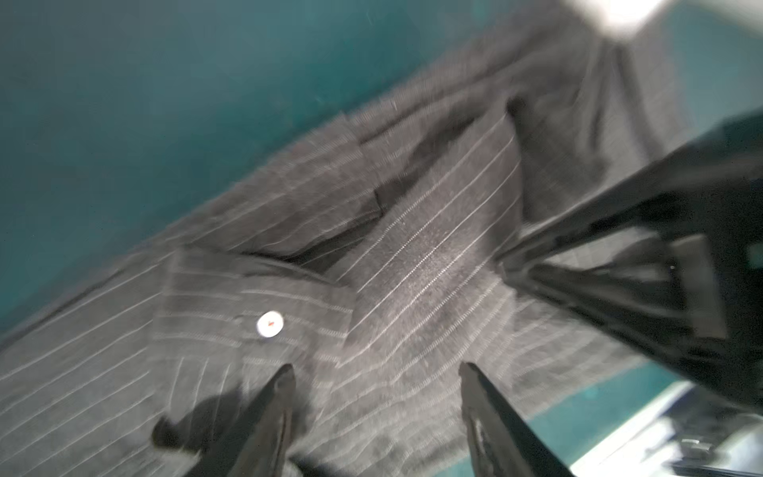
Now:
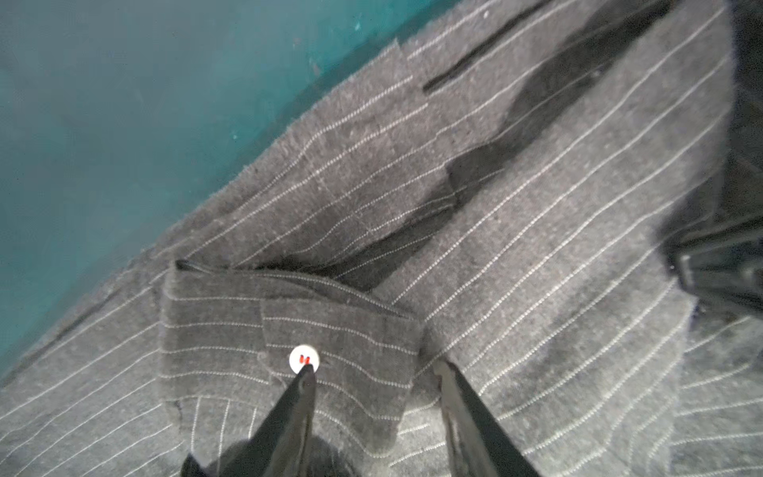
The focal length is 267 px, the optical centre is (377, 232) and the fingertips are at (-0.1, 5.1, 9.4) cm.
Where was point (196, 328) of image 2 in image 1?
[188, 297]
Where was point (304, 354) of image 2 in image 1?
[271, 320]
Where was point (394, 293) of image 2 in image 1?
[338, 273]
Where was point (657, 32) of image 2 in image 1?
[475, 125]
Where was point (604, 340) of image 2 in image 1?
[471, 304]
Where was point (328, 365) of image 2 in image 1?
[289, 327]
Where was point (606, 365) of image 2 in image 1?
[472, 319]
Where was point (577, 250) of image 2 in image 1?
[453, 244]
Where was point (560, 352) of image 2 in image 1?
[447, 313]
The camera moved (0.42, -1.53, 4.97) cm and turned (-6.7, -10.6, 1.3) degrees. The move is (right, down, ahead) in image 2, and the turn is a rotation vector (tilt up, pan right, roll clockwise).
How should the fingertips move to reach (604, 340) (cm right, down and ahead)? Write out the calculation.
In image 1: (471, 304)
Lens distortion: small
Corrected for the turn = (471, 304) rotated by (6.7, 10.6, -1.3) degrees = (529, 273)
Parallax in x = 529 - 604 = -75 px
Pixels from centre = 529 - 377 = 152 px
Depth = (focal length * move right - pixels from centre * move ahead) / parallax = (267 * 0.42 - 152 * 4.97) / (-75) = (112.14 - 755.44) / (-75) = -643.3 / (-75) = 8.6 cm
Right of the camera ≈ 7.3 cm
Down from the camera ≈ 3.3 cm
From the fingertips = (right, down, depth) - fingertips = (7.3, 3.3, 8.6) - (-0.1, 5.1, 9.4) = (7.4, -1.8, -0.8) cm
Between the fingers? no
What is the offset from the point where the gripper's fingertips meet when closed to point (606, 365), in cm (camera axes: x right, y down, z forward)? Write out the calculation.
In image 1: (472, 319)
Lens distortion: small
Corrected for the turn = (472, 319) rotated by (6.7, 10.6, -1.3) degrees = (530, 289)
Parallax in x = 530 - 606 = -76 px
Pixels from centre = 530 - 377 = 153 px
Depth = (focal length * move right - pixels from centre * move ahead) / parallax = (267 * 0.42 - 153 * 4.97) / (-76) = (112.14 - 760.41) / (-76) = -648.27 / (-76) = 8.5 cm
Right of the camera ≈ 7.3 cm
Down from the camera ≈ 4.0 cm
From the fingertips = (right, down, depth) - fingertips = (7.3, 4.0, 8.5) - (-0.1, 5.1, 9.4) = (7.4, -1.1, -0.9) cm
Between the fingers? no
